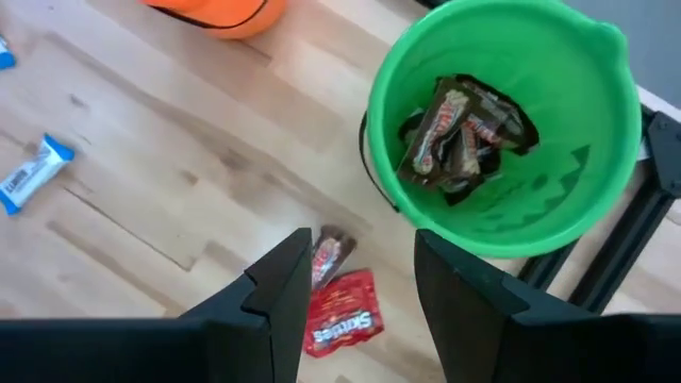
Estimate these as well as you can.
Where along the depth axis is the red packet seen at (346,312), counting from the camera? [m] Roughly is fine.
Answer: Roughly 0.34 metres
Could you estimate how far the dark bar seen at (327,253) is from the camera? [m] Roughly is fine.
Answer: Roughly 0.33 metres
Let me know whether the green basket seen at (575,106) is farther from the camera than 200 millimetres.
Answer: Yes
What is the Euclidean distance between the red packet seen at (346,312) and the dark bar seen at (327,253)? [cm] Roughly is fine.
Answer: Roughly 6 centimetres
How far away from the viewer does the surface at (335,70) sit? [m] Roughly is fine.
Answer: Roughly 0.35 metres
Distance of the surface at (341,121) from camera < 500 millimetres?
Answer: Yes
